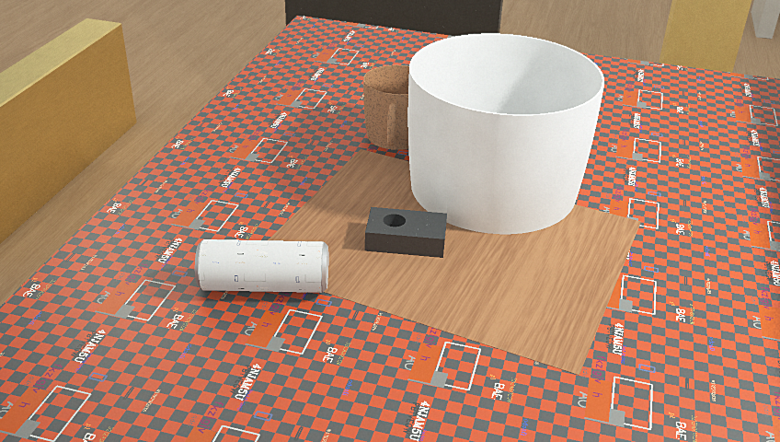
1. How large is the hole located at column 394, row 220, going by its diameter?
2.6cm
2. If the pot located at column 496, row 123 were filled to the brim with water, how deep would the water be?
15.7cm
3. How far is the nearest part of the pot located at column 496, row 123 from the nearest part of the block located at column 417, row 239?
1.4cm
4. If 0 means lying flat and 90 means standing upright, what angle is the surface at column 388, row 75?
89°
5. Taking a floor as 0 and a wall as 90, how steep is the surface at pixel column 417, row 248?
90°
